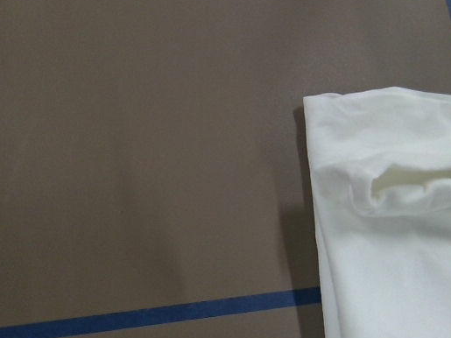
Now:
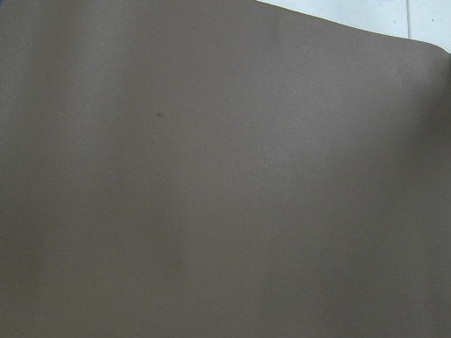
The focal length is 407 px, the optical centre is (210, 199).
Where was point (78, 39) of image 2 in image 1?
out of view
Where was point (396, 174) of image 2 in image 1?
out of view
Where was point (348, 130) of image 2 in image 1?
out of view
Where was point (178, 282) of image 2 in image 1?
[131, 53]
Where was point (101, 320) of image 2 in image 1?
[72, 94]
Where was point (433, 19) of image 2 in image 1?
out of view
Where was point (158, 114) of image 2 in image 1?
out of view
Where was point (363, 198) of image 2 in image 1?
out of view
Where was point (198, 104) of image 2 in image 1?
out of view
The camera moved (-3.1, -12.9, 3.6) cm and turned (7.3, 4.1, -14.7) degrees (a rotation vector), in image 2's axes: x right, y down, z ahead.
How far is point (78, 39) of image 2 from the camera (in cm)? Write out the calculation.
Match in image 1: out of view, so can't triangulate
Depth by eye ≈ 28.0 cm
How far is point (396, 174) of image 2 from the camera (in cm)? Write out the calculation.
Match in image 1: out of view, so can't triangulate
Depth by eye ≈ 31.1 cm
